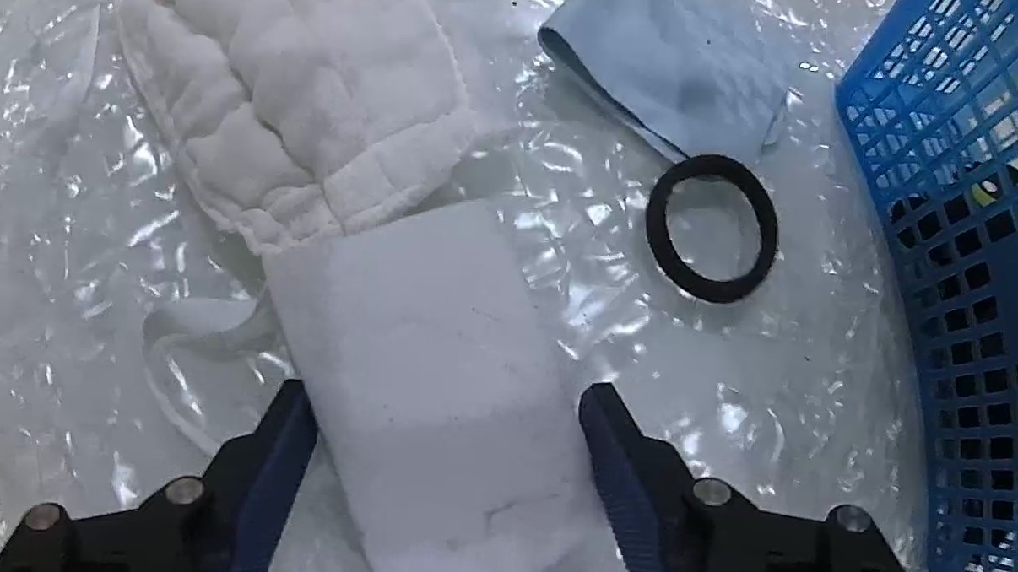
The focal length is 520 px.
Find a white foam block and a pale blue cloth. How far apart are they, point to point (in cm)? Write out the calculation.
White foam block: at (425, 356), depth ≈ 11.1 cm
Pale blue cloth: at (678, 55), depth ≈ 15.7 cm
Gap in the image plane ≈ 12.5 cm
Depth gap = 15.7 − 11.1 = 4.6 cm
Total distance = √(gap in the image plane² + depth gap²) = √(12.5² + 4.6²) = 13.3 cm
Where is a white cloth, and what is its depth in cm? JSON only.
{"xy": [302, 85], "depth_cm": 12.9}
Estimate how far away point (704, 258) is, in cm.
14.2
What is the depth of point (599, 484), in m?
0.10
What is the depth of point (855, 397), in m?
0.13
